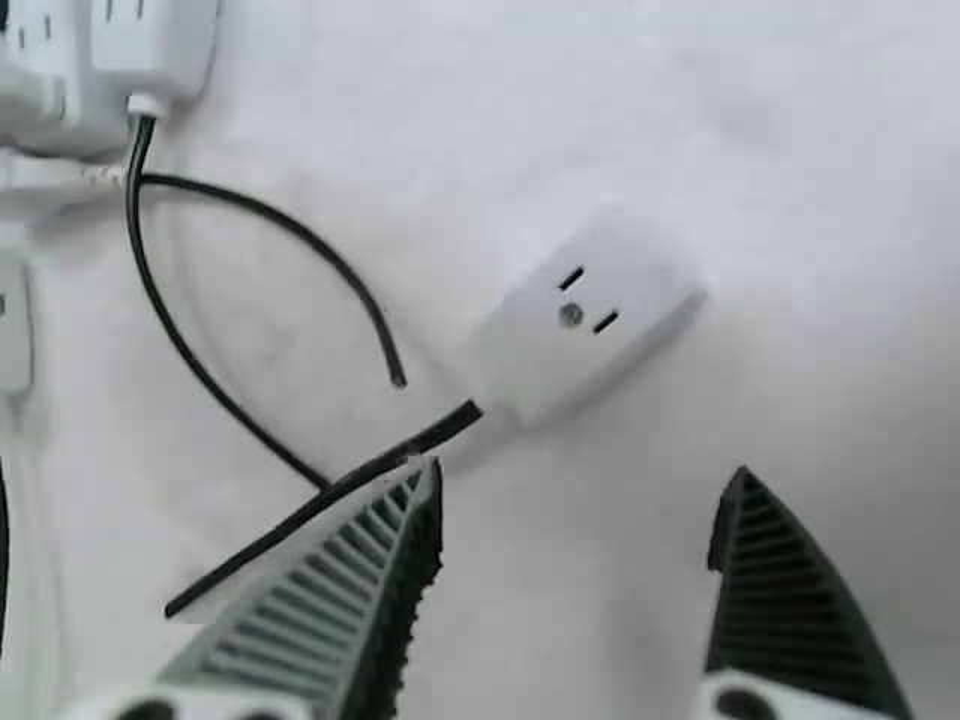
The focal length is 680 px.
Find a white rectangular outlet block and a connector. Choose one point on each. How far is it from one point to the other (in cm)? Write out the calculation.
White rectangular outlet block: at (615, 291), depth: about 14.7 cm
Connector: at (38, 186), depth: about 17.4 cm
Offset in the image plane: about 14.4 cm
Depth offset = 17.4 - 14.7 = 2.7 cm
Total distance = sqrt(offset in the image plane^2 + depth offset^2) = sqrt(14.4^2 + 2.7^2) = 14.7 cm
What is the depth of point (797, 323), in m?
0.142
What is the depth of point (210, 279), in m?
0.184
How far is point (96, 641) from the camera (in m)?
0.212
